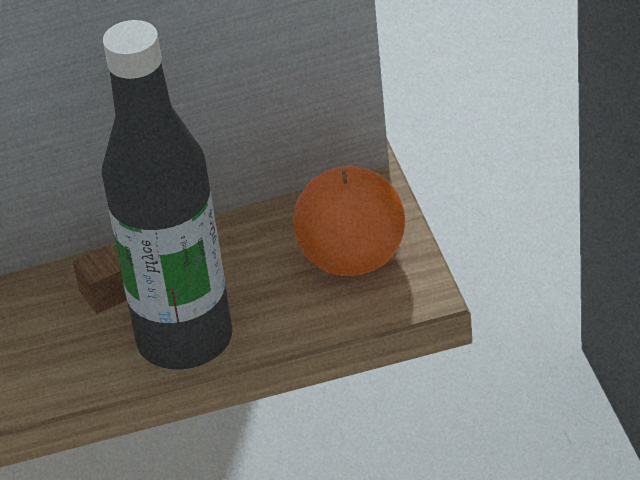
**Question:** Tell me the distance between the camera and the block near (100, 279). A rough figure will do.
**Answer:** approx. 1.4 m

**Question:** What depth does the camera see the bottle near (161, 211) at? A rough figure will do.
**Answer:** approx. 1.3 m

**Question:** Would you say point (390, 120) lies more than 4 m from where the camera is? True or false?
**Answer:** false

